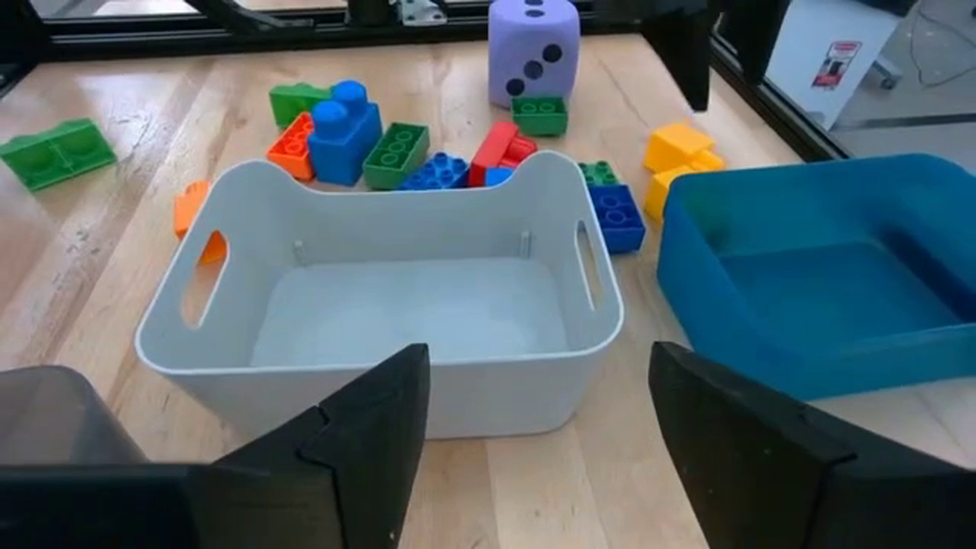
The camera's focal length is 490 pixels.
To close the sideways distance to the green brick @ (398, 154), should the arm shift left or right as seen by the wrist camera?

left

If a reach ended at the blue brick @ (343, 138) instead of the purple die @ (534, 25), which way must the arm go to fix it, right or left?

right

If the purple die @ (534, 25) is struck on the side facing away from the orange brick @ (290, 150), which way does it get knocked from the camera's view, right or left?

left

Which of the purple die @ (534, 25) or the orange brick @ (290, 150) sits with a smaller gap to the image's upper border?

the purple die

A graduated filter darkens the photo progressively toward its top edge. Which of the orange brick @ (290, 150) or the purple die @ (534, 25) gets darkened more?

the purple die

